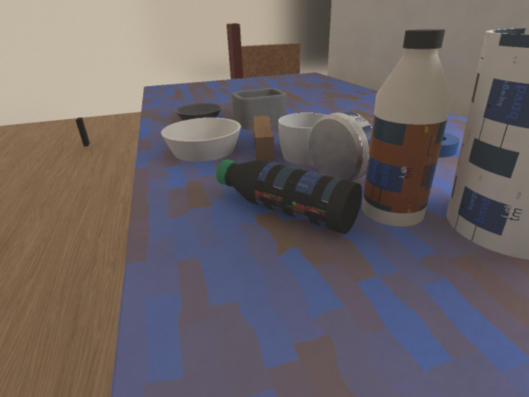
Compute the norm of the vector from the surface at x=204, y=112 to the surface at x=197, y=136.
about 183 millimetres
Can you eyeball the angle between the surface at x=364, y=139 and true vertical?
about 30 deg
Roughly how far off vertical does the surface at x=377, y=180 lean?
about 0 deg
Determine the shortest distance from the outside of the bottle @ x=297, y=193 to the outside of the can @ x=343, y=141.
about 49 millimetres
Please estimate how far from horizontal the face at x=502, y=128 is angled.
about 87 deg
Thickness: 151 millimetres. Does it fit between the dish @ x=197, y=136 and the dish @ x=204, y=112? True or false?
false
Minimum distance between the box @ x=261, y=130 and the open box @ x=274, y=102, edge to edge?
about 45 millimetres
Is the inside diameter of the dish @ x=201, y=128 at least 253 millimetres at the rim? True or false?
false
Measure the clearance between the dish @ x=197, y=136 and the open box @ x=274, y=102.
about 62 millimetres
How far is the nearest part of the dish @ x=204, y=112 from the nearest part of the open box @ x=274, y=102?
about 31 millimetres
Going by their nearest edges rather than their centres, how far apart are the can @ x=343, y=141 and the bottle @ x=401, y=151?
about 14 millimetres
